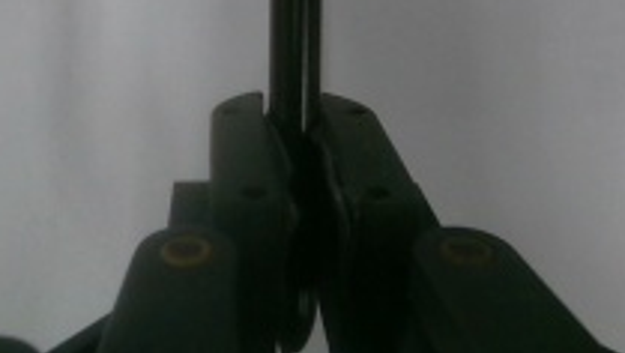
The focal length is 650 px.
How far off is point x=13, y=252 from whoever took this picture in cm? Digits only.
13.3
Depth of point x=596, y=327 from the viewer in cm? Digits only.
16.4
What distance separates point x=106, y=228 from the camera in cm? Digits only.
13.8
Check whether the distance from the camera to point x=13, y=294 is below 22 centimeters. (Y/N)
Y
